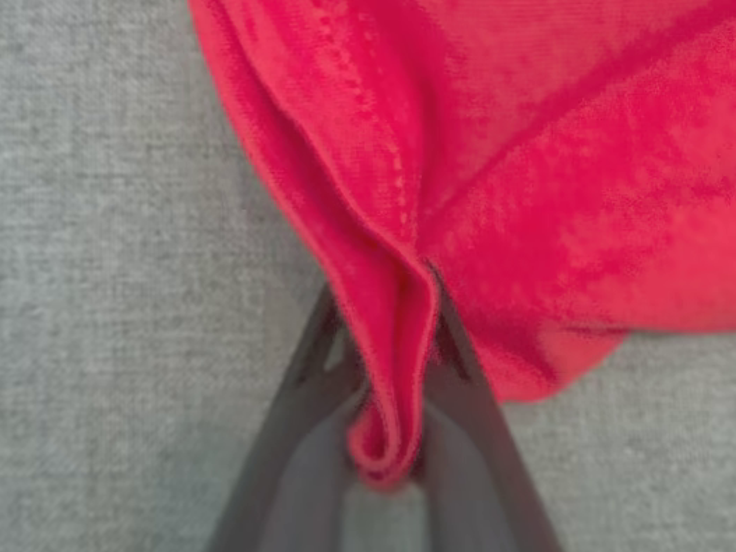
How far from the point at column 643, row 30 is the point at column 569, row 426? Give it in inches.
~2.4 inches
The point at column 489, row 98 from the point at column 566, row 433, distance? Give it in inches.
approx 2.0 inches
Locate the garment and estimate the distance from the camera (inches). Not visible? Then just say 'not visible'.
column 719, row 69, 3.9 inches
